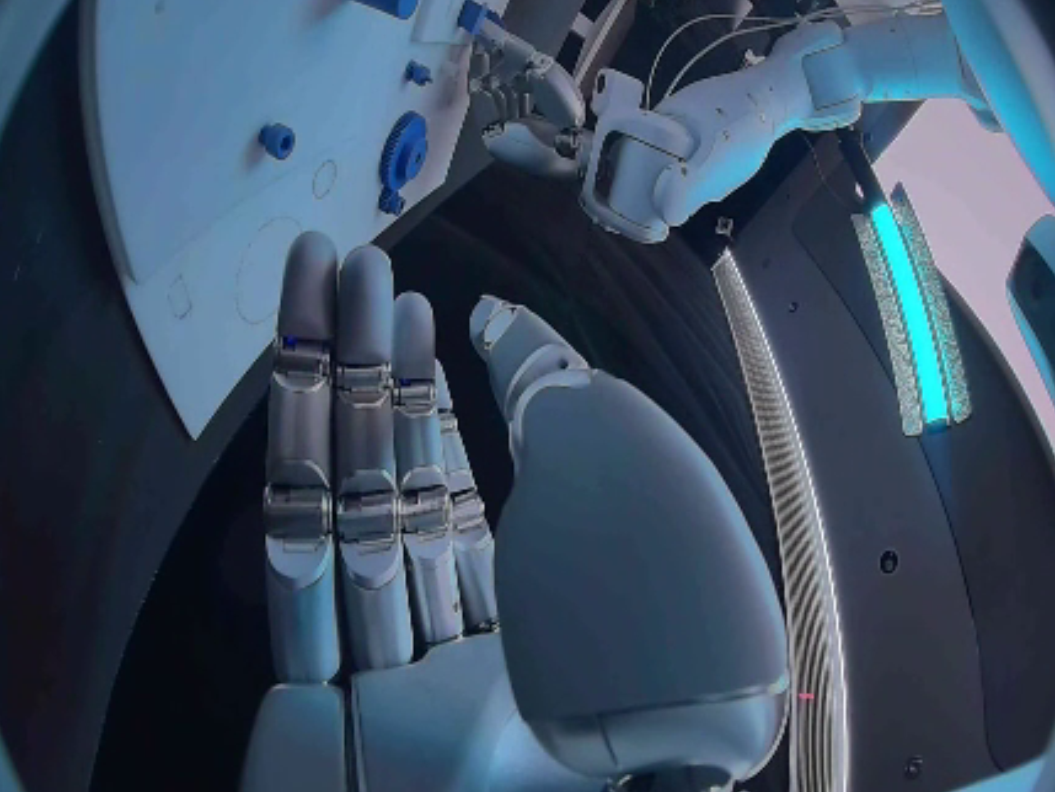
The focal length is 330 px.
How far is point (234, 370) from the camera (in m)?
0.176
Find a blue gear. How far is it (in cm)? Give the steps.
Pixel: (404, 153)
Endpoints: (382, 210), (420, 114)
Size in pixels = sqrt((420 - 382)**2 + (210 - 114)**2) = 103 px
True size ~ 7.8 cm
Depth = focal length * true size / size in pixels = 330 * 7.8 / 103 = 25.0 cm
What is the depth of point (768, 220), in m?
2.355
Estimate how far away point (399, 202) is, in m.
0.269
